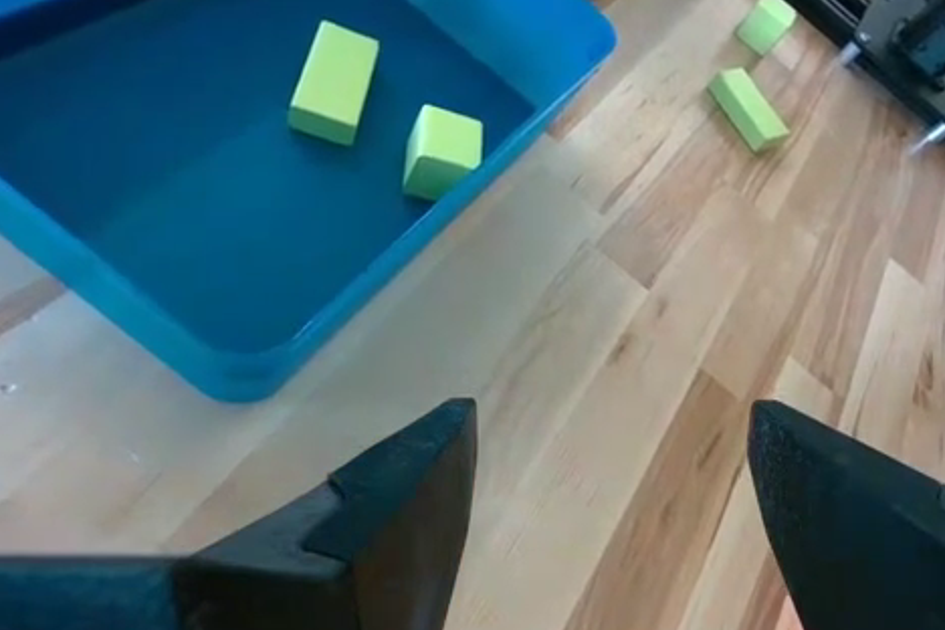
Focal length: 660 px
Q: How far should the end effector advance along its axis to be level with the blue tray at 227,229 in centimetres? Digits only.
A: 16.8
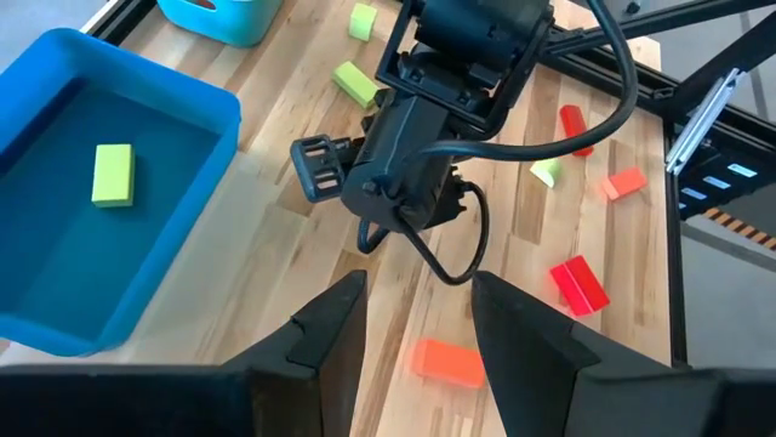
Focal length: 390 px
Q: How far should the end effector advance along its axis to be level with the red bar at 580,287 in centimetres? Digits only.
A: 28.4
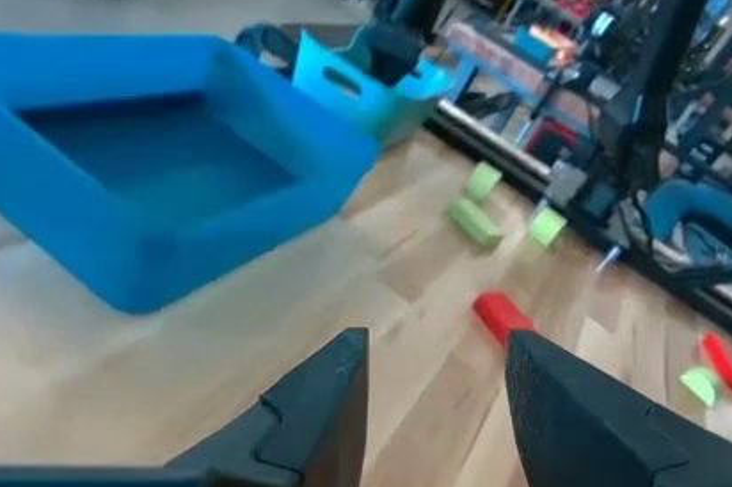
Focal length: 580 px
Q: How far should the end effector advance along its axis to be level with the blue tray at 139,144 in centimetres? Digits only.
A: 34.2
